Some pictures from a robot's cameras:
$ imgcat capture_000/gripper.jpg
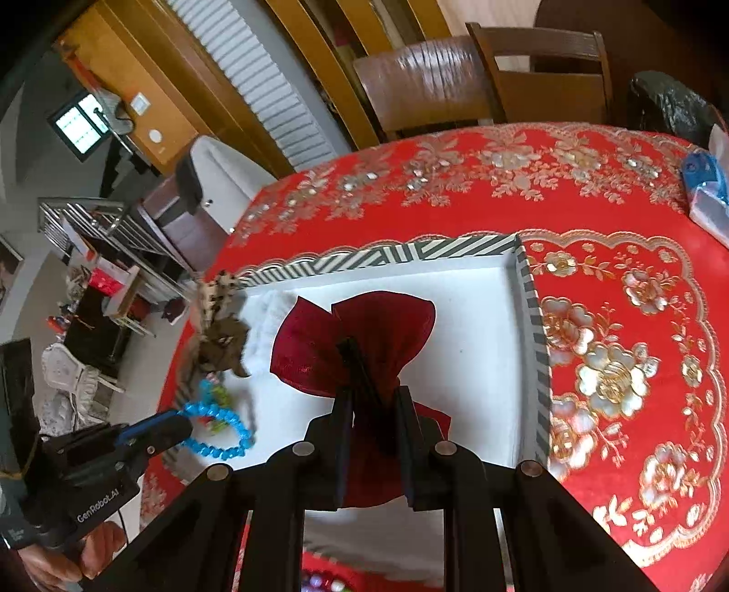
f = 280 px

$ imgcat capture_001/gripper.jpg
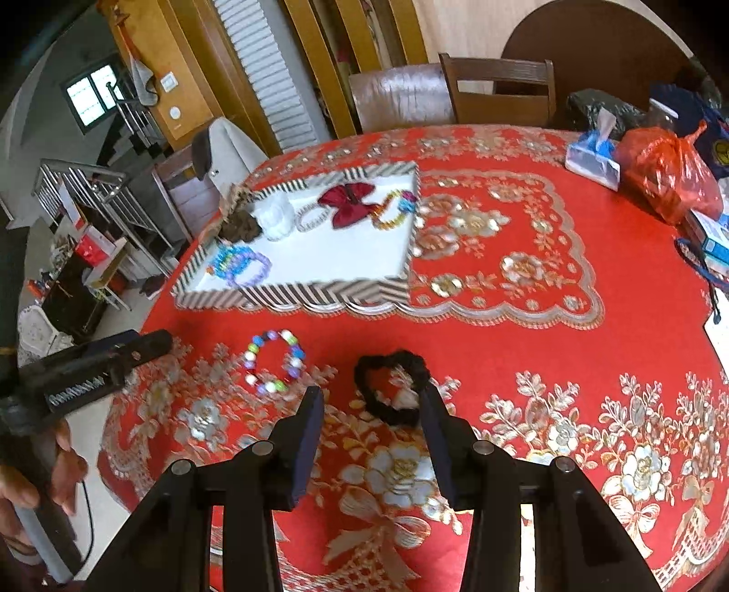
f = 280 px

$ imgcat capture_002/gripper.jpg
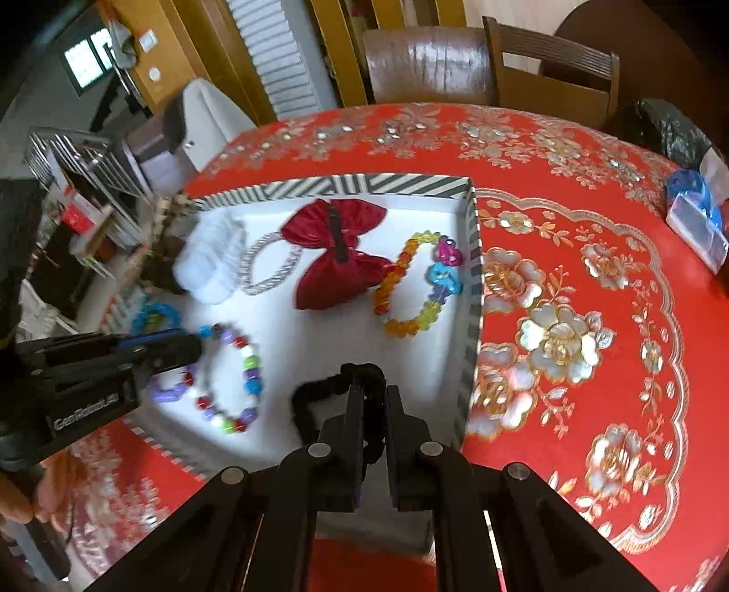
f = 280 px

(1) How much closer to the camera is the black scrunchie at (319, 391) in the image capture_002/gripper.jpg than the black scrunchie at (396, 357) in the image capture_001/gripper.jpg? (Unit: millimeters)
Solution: 72 mm
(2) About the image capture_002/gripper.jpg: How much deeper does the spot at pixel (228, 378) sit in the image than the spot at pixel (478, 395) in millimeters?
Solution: approximately 33 mm
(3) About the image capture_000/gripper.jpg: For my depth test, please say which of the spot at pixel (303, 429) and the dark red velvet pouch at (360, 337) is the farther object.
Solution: the spot at pixel (303, 429)
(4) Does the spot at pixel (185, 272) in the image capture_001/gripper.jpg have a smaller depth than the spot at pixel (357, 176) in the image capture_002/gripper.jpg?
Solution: no
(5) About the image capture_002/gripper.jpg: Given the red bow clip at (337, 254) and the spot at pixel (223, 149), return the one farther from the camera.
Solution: the spot at pixel (223, 149)
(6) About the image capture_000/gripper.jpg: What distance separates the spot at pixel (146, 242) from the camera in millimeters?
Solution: approximately 1587 mm
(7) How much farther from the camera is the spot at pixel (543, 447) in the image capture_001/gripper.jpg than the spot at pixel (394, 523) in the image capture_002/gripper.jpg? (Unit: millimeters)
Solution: 41 mm
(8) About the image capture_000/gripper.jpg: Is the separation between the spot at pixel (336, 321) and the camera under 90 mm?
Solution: no
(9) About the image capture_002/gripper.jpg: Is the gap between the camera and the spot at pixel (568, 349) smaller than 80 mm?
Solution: no
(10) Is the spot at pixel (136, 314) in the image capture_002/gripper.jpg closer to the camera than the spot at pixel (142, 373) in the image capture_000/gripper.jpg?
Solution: yes
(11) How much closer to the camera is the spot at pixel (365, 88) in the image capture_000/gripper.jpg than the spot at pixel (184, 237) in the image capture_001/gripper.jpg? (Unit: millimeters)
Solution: 1345 mm
